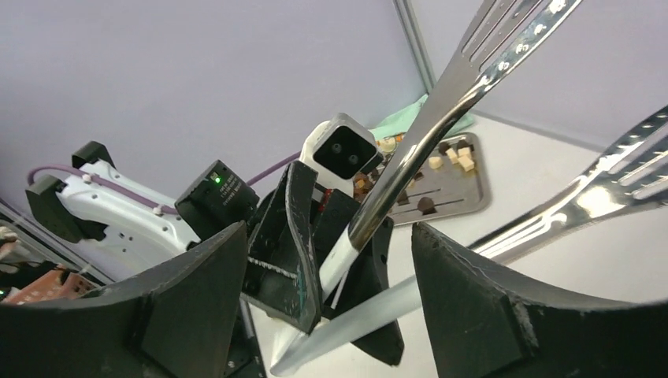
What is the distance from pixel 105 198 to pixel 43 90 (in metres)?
0.47

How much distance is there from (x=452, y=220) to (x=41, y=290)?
3.141 ft

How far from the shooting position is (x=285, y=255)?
21.6 centimetres

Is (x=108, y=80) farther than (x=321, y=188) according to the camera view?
Yes

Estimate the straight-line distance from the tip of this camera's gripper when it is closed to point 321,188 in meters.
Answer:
0.13

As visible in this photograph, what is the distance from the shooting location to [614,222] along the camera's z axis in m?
0.50

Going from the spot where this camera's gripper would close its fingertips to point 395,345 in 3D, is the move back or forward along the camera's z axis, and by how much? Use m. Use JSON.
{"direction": "forward", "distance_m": 0.045}

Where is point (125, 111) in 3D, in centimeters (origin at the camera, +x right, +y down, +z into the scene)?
(-44.9, -17.1, 73.5)

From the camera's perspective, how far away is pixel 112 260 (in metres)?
0.84

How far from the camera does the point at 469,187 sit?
68.1 centimetres

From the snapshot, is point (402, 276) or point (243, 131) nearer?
point (402, 276)

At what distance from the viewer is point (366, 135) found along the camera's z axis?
27.9 centimetres

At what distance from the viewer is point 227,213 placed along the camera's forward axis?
299 millimetres

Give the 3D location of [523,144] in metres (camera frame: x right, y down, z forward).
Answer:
(0.396, -0.095, 0.701)

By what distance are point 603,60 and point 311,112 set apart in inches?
23.88

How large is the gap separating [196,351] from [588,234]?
1.923 ft

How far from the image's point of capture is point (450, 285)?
0.10 meters

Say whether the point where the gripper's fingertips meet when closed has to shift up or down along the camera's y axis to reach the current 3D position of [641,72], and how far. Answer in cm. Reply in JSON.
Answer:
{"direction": "up", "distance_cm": 18.6}

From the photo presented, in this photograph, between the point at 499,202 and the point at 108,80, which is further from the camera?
the point at 108,80

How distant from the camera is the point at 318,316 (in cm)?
16.9

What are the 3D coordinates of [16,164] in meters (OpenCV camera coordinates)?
(-0.656, -0.052, 0.701)

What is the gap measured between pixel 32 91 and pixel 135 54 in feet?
0.67

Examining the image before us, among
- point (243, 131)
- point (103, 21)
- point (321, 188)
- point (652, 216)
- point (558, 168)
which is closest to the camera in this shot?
point (321, 188)

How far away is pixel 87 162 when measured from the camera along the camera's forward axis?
404 mm

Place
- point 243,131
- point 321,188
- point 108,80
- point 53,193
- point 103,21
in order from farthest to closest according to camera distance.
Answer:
1. point 243,131
2. point 108,80
3. point 103,21
4. point 53,193
5. point 321,188

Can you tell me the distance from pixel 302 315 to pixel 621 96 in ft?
2.07

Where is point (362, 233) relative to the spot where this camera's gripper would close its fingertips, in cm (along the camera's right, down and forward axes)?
(1.7, 0.5, 2.1)
